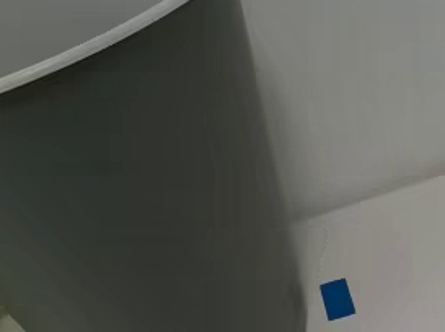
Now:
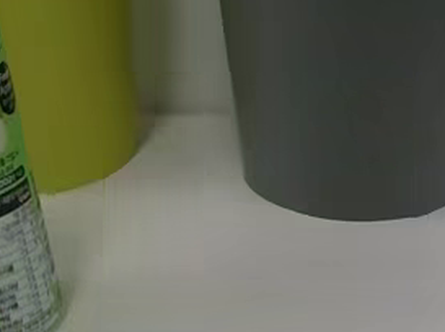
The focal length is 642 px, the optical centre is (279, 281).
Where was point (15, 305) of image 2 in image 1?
out of view
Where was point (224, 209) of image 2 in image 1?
out of view
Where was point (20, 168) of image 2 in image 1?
out of view
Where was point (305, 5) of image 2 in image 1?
[60, 290]
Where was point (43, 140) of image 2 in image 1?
out of view
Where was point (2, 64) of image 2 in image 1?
out of view
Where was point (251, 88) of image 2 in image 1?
out of view
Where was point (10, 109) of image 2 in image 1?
out of view
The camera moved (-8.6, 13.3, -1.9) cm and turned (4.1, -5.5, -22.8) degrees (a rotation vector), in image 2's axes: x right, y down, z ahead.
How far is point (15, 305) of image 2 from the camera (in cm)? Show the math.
In image 1: out of view, so can't triangulate
Depth ~ 28.0 cm
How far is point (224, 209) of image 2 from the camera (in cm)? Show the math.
In image 1: out of view, so can't triangulate
Depth ~ 41.4 cm
